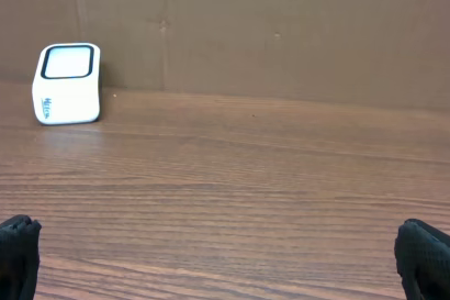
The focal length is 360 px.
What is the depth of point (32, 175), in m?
0.412
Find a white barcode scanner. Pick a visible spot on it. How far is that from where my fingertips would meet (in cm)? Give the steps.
Where the fingertips would meet: pixel (225, 235), depth: about 9.5 cm
White barcode scanner: pixel (67, 75), depth: about 51.9 cm
Forward = object depth - fingertip depth = 51.9 - 9.5 = 42.4 cm
Right of the fingertips: about -23.2 cm
Down from the fingertips: about -7.8 cm
Straight-line distance = sqrt(forward^2 + right^2 + down^2) = sqrt(42.4^2 + (-23.2)^2 + (-7.8)^2) = 49.0 cm
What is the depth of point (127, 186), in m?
0.402
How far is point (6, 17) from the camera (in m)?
0.628
